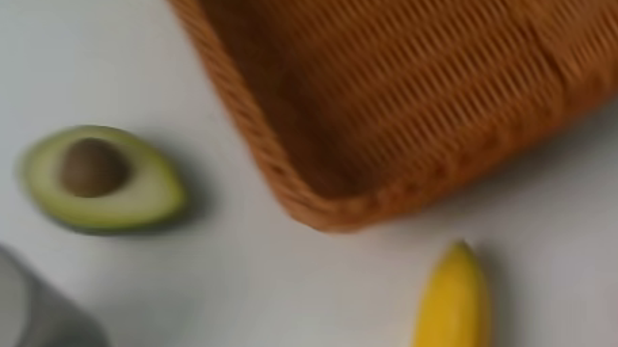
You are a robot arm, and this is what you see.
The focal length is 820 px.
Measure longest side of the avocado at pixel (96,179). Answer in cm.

9.0

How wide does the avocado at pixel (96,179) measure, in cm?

6.2

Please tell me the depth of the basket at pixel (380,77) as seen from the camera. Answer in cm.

48.5

